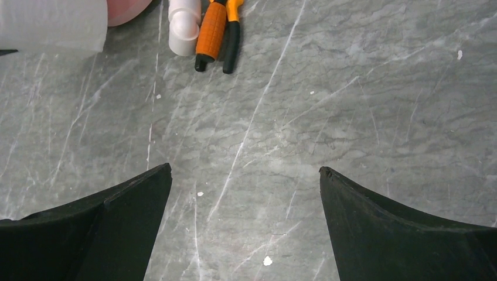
If a robot used the small paper scrap @ (268, 261)'s position as its estimate of where the plain white roll @ (55, 26) is, which way would that estimate be off in the image, right or left?
Answer: right
Someone behind the camera has a finger on the plain white roll @ (55, 26). Should I tell them to slide it left or right to reach the small paper scrap @ (268, 261)?
Answer: right
If y increases upward from the bottom of the image, is the y of the small paper scrap @ (268, 261) minus the y of the plain white roll @ (55, 26) negative or positive?
Answer: negative
